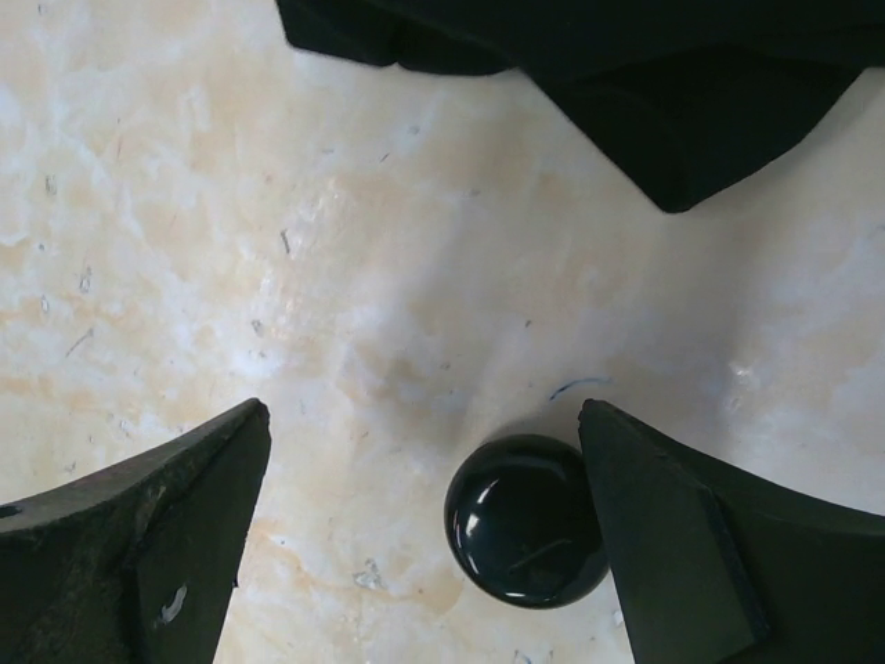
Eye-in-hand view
Are my fingertips within 2 centimetres of the glossy black puck at (526,520)? (Y/N)
N.
